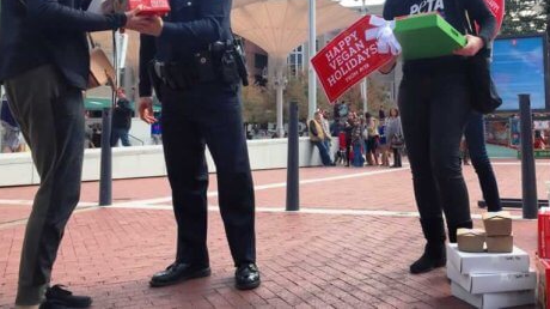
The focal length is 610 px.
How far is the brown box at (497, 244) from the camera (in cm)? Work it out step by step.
Opposite edges: (485, 244), (513, 243)
Physical span ≈ 13.9 cm
Span in pixels = sqrt((513 - 485)^2 + (244 - 243)^2) = 28 px
Depth = focal length * physical span / span in pixels = 610 * 13.9 / 28 = 302.8 cm
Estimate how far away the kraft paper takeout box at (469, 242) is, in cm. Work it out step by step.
Opposite edges: (456, 240), (485, 240)
Physical span ≈ 14.7 cm
Span in pixels = 485 - 456 = 29 px
Depth = focal length * physical span / span in pixels = 610 * 14.7 / 29 = 309.2 cm
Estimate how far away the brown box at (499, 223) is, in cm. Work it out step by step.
Opposite edges: (483, 223), (512, 223)
Physical span ≈ 14.6 cm
Span in pixels = 512 - 483 = 29 px
Depth = focal length * physical span / span in pixels = 610 * 14.6 / 29 = 307.1 cm
